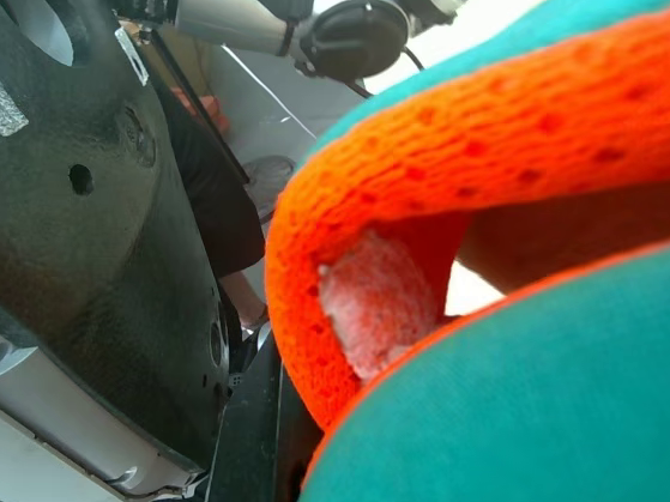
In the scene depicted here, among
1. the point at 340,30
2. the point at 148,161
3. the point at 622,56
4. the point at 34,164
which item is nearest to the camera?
the point at 622,56

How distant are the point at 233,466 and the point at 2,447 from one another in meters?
0.113

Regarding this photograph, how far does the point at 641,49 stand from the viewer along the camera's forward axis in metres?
0.044

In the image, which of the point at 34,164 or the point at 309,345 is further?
the point at 34,164

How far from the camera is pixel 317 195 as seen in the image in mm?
58

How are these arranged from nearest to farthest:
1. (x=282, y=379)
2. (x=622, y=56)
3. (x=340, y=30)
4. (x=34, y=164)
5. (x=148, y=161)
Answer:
1. (x=622, y=56)
2. (x=282, y=379)
3. (x=34, y=164)
4. (x=148, y=161)
5. (x=340, y=30)

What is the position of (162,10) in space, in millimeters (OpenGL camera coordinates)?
(-102, 143, -274)

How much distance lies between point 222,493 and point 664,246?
0.058 m

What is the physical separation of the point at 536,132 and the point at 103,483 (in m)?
0.188

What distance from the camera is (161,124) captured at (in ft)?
0.665

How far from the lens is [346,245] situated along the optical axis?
0.061m

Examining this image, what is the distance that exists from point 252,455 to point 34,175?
0.101 m

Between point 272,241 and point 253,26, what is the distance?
26.2cm

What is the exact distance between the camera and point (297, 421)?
0.064 metres

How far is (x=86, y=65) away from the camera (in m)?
0.159

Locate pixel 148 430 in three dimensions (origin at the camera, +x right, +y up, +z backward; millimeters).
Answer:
(-73, -70, -178)

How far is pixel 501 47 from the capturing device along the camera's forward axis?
2.01 inches

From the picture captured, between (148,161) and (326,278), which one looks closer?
(326,278)

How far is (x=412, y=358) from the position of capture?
0.180 ft

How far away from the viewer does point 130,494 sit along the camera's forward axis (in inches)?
7.15

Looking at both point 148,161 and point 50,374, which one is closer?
point 50,374

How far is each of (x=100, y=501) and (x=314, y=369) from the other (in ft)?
0.527

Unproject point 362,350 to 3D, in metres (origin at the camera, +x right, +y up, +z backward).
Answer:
(0.004, -0.013, -0.062)
